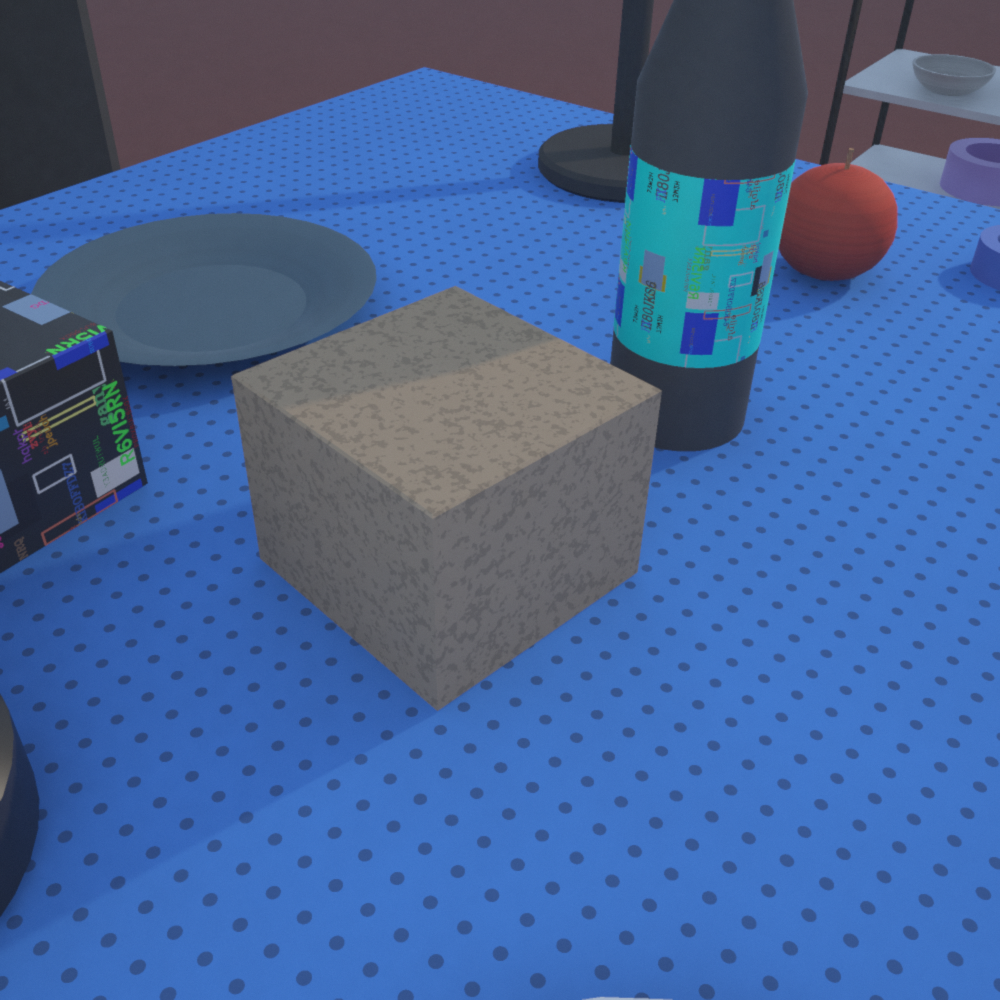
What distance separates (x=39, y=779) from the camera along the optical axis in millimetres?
300

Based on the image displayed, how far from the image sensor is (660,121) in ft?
1.192

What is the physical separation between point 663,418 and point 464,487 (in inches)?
6.45

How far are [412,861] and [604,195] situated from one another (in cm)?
46.4

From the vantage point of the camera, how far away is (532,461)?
0.972 ft

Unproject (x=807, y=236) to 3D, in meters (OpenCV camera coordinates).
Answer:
(0.156, -0.134, 0.533)

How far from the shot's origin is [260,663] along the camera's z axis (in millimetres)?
337

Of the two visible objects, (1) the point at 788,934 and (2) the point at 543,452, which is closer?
(1) the point at 788,934

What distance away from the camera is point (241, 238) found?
0.564 metres

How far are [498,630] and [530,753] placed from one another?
0.039 metres

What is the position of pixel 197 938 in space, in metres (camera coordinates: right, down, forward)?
(-0.076, 0.110, 0.263)

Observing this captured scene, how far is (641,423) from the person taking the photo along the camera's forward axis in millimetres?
328

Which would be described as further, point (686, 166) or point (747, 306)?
point (747, 306)

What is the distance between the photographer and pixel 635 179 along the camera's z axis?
386 mm

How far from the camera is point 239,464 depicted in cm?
42.2

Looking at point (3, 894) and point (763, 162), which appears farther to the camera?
point (763, 162)

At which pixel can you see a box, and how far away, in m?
[447, 483], 0.286 m

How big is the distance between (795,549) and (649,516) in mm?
55
